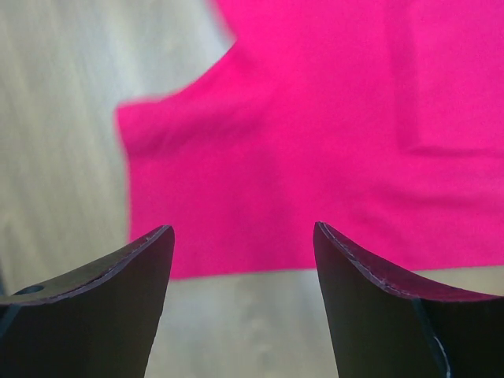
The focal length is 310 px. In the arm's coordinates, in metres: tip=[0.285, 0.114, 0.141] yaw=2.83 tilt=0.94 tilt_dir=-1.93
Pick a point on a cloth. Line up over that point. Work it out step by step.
Cloth: pixel (350, 114)
Going straight down, the gripper lands at: (240, 223)
Error right in the picture ≈ 0.092 m
Error up in the picture ≈ 0.089 m
Picture right, in the arm's axes = (cos(yaw), sin(yaw)) = (cos(2.83), sin(2.83)) = (-0.952, 0.307)
Picture up, in the arm's axes = (-sin(yaw), cos(yaw)) = (-0.307, -0.952)
Move = error right × picture right + error up × picture up = 0.092 × (-0.952, 0.307) + 0.089 × (-0.307, -0.952) = (-0.115, -0.056) m
Goal = tip + move = (0.285, 0.114) + (-0.115, -0.056) = (0.170, 0.058) m
Distance to move = √((-0.115)² + (-0.056)²) = 0.128 m
Lined up before the move (within 0.02 m)? 0.128 ≥ 0.02, so no
